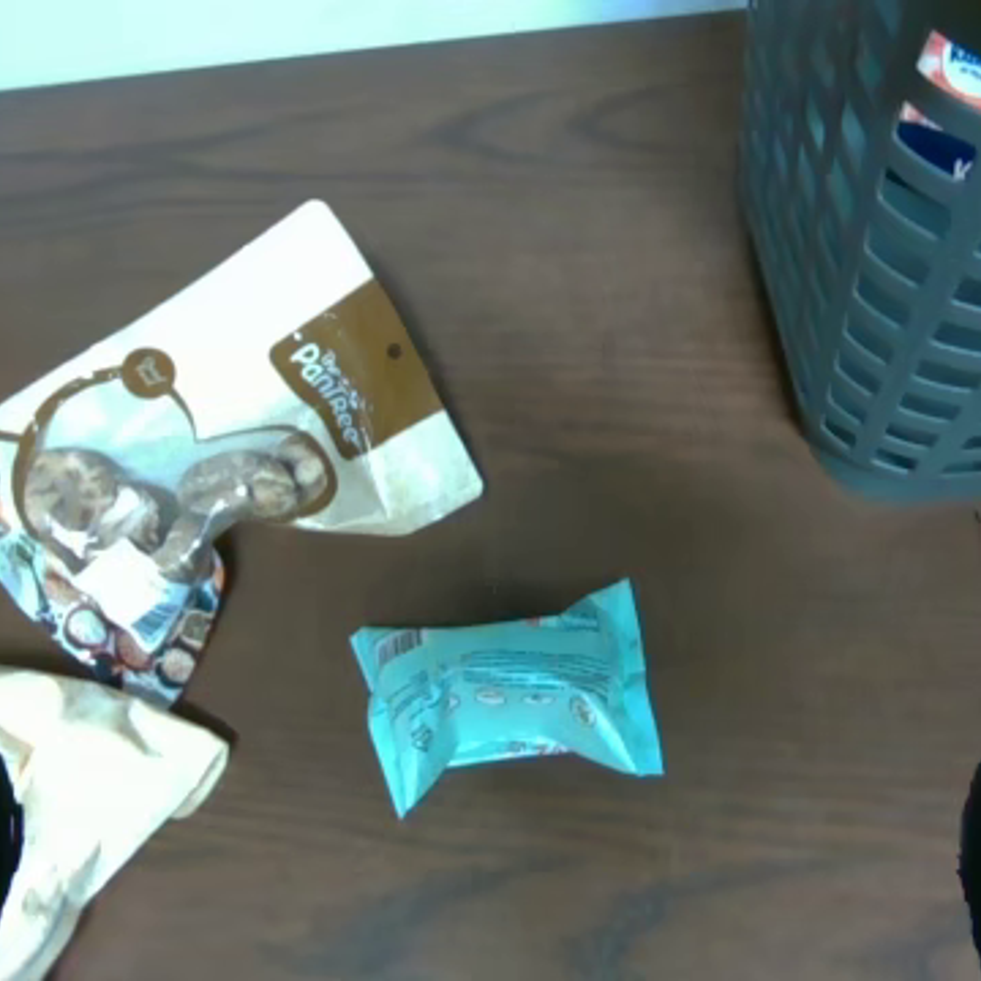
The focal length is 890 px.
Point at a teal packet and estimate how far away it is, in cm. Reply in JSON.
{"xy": [516, 690], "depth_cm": 34.4}
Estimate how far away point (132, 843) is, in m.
0.366
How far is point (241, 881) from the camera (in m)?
0.367
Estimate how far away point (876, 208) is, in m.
0.260
